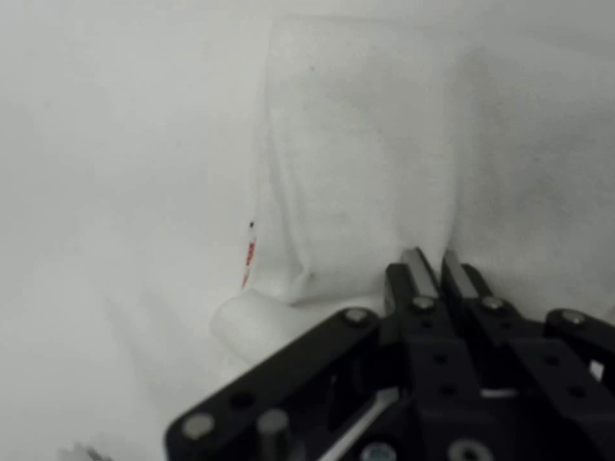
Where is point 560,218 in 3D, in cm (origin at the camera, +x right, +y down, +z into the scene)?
(8.5, -0.4, 15.2)

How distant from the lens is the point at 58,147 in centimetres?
23.2

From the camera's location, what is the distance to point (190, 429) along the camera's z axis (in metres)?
0.086

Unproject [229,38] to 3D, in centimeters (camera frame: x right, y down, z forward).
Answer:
(-3.1, -7.8, 19.5)

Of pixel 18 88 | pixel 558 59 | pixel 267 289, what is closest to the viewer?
pixel 558 59

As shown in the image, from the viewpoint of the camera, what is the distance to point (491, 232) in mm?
159

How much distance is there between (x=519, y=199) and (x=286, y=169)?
0.267 feet

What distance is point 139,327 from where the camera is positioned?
22.7cm

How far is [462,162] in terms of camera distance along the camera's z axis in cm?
15.6

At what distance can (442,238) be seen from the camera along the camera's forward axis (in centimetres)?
15.8

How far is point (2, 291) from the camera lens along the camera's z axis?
25.4cm

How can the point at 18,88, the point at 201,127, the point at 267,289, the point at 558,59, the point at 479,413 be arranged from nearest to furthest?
1. the point at 479,413
2. the point at 558,59
3. the point at 267,289
4. the point at 201,127
5. the point at 18,88

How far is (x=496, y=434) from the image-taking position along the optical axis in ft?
0.243

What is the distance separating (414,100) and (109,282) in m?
0.164

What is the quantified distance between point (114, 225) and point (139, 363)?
0.066m

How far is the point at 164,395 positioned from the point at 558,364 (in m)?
0.185

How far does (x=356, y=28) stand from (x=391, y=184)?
0.053 m

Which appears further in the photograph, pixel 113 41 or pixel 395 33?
pixel 113 41

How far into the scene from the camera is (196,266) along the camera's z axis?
213 mm

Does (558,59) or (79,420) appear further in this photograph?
(79,420)

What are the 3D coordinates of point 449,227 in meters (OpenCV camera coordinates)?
(0.049, -0.001, 0.158)

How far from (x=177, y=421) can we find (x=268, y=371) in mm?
21

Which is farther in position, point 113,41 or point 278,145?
point 113,41
